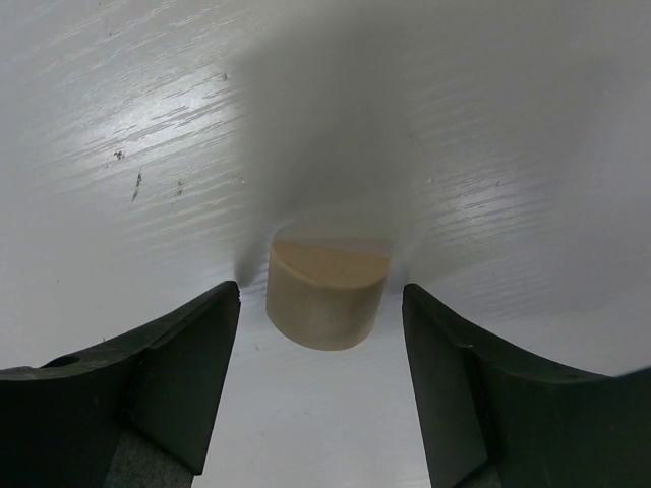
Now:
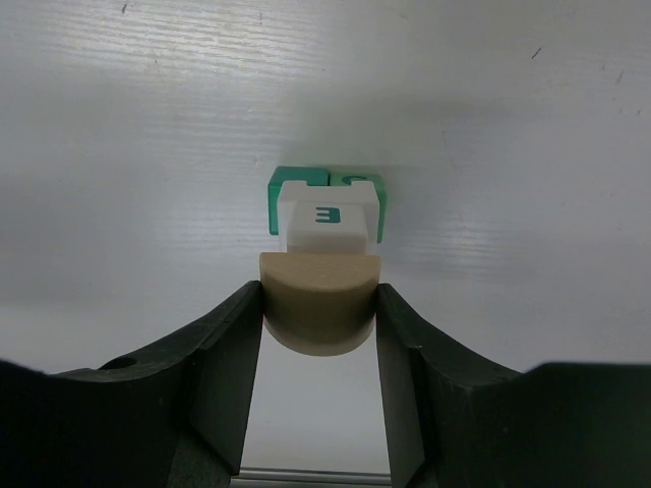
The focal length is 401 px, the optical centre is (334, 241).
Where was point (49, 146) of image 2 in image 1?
out of view
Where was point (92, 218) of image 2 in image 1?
out of view
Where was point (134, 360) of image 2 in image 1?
on the gripper
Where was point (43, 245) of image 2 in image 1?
out of view
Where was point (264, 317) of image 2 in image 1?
on the gripper
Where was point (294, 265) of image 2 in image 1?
moved
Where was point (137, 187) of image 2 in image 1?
out of view
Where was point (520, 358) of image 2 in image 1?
out of view
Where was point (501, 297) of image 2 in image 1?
out of view
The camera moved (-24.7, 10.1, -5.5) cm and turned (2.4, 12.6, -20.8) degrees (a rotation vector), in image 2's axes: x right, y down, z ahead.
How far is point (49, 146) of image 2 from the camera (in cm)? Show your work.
In image 1: out of view, so can't triangulate
Depth ≈ 22.0 cm
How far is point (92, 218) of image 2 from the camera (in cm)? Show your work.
In image 1: out of view, so can't triangulate
Depth ≈ 23.9 cm
